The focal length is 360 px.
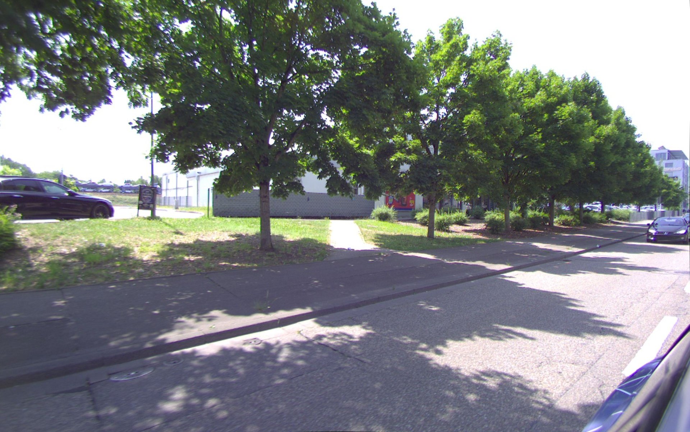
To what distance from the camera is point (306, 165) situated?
12571 mm

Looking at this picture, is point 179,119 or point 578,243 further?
point 578,243

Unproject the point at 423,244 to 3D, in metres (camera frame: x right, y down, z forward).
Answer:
(3.07, 1.17, 13.12)

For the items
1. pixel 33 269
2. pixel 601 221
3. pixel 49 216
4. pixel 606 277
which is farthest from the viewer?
pixel 601 221

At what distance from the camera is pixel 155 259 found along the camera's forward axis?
8.15 m

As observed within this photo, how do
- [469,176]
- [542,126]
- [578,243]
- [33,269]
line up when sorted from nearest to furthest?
[33,269] → [469,176] → [578,243] → [542,126]

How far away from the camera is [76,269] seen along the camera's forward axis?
6.80 metres

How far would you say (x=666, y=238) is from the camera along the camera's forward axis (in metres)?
18.5

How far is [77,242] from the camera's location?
29.9 ft

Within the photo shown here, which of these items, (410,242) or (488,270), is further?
(410,242)

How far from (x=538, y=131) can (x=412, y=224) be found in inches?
310

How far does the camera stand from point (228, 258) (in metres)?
8.62

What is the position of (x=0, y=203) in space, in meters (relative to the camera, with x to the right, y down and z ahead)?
(-9.74, -0.24, 10.22)

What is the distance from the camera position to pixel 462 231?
19131mm

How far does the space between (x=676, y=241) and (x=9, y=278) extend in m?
26.9

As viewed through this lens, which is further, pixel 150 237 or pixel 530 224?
pixel 530 224

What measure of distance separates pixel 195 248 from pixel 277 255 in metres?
2.34

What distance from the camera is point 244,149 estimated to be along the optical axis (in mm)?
9931

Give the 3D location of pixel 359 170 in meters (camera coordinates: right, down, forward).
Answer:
(0.61, -1.25, 11.25)

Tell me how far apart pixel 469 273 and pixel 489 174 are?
817 centimetres

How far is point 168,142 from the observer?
310 inches

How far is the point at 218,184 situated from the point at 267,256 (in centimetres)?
321

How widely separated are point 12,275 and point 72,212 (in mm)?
7338
